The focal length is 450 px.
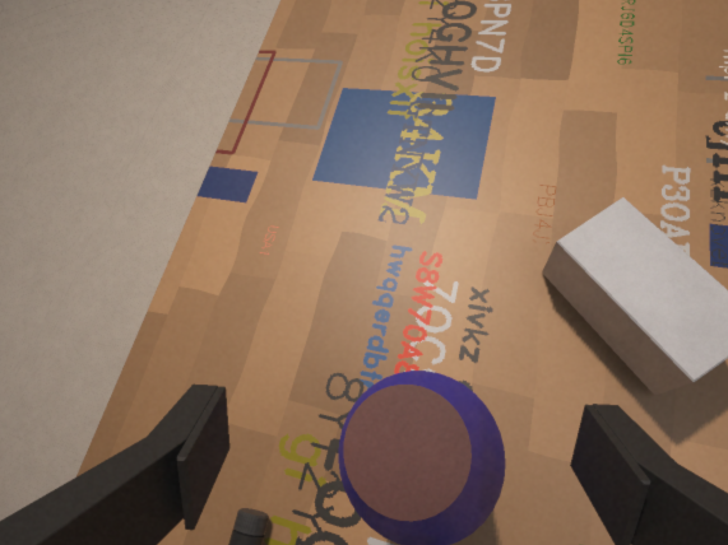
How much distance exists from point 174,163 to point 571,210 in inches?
59.33

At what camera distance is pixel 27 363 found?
4.366 feet

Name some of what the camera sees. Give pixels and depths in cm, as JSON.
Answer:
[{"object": "bottle", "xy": [421, 460], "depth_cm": 10.4}, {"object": "box", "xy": [649, 298], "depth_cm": 21.8}]

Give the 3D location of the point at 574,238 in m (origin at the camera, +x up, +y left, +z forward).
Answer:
(0.018, -0.110, 0.237)

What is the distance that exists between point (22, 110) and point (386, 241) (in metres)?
2.12

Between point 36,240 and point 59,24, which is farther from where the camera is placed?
point 59,24

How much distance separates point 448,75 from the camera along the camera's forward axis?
0.35 metres

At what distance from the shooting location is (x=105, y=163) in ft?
5.23

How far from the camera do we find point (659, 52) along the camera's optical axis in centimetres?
32.5

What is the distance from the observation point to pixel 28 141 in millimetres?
1711

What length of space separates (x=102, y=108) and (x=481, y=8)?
176.8 centimetres

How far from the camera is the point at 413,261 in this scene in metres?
0.29

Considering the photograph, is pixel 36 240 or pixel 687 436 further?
pixel 36 240

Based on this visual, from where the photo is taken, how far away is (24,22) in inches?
79.80

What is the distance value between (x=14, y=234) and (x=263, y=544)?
1746 millimetres

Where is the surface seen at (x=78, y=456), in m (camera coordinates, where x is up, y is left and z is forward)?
(-0.489, 0.759, 1.191)

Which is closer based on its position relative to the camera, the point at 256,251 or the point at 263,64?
the point at 256,251

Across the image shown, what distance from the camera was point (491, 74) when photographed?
344 mm
